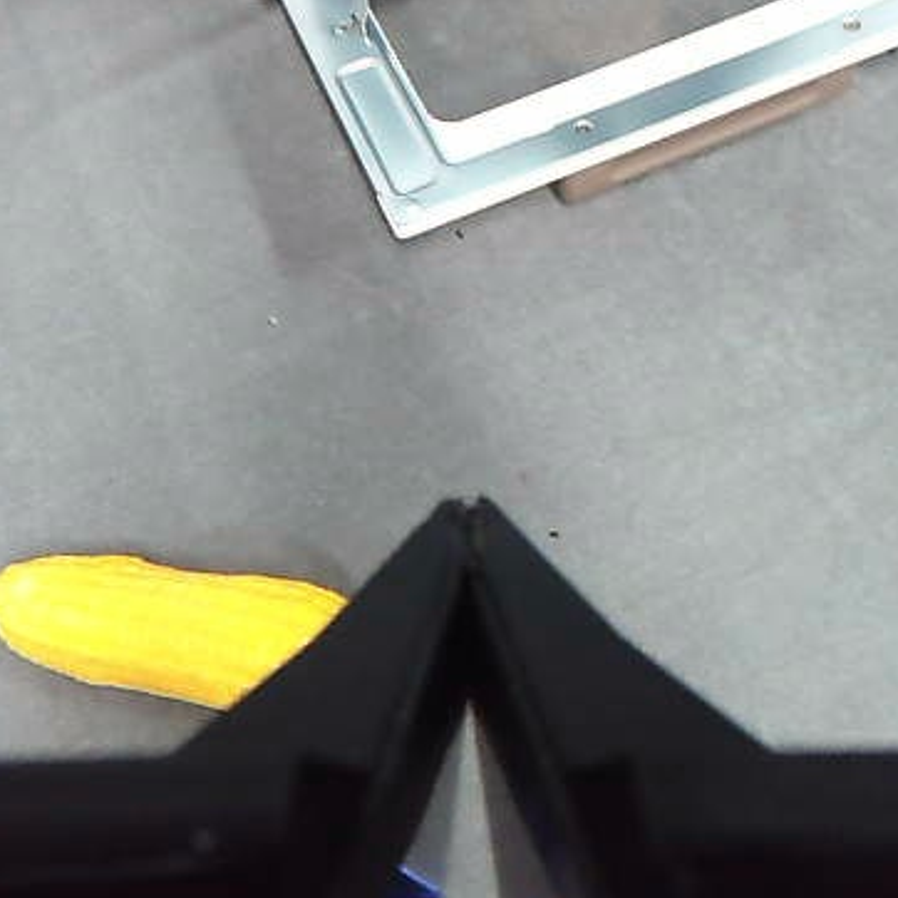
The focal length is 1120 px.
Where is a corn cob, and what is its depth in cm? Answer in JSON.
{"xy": [162, 621], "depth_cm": 36.6}
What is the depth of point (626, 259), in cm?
46.7
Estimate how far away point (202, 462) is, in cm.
43.5
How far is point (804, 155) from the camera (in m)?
0.48
